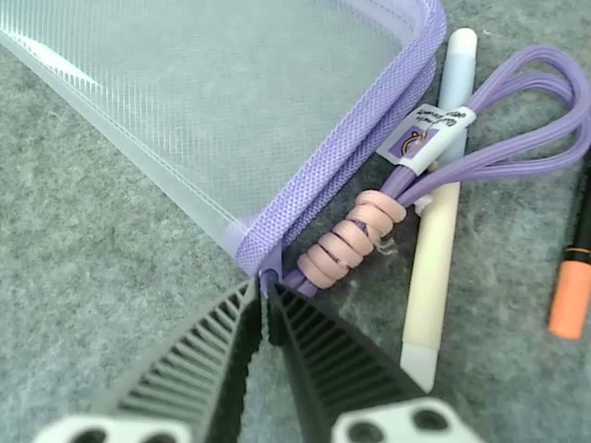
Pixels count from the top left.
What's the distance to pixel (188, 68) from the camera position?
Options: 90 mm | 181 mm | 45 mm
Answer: 181 mm
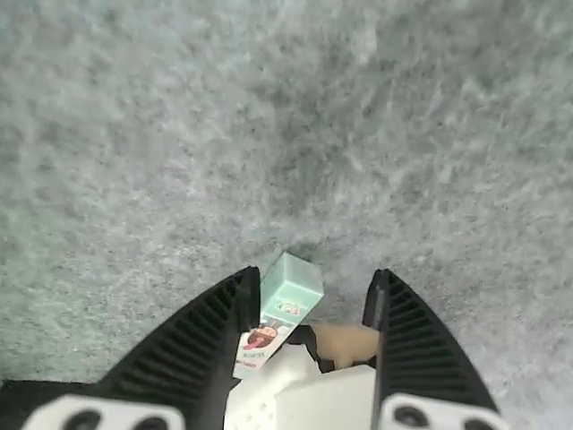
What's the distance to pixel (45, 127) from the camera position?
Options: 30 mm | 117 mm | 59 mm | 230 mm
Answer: 117 mm
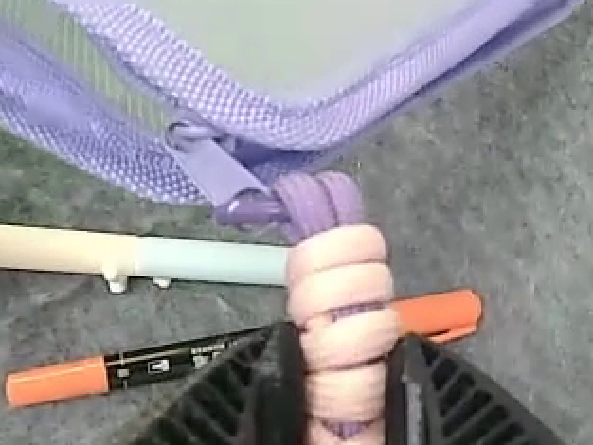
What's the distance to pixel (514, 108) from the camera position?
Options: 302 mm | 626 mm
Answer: 302 mm
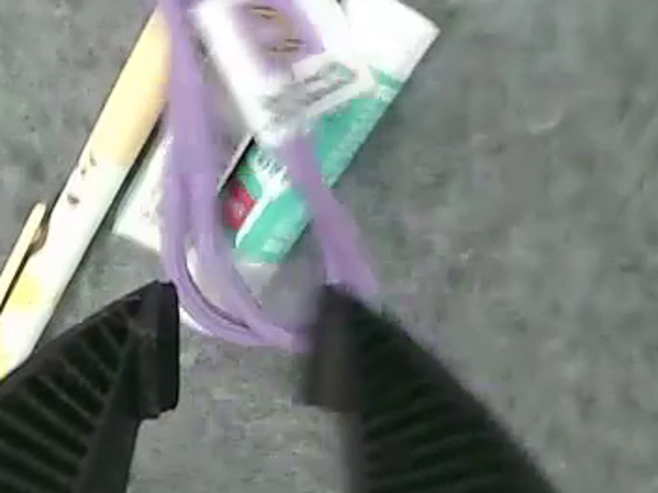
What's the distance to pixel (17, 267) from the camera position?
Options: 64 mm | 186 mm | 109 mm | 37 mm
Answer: 186 mm
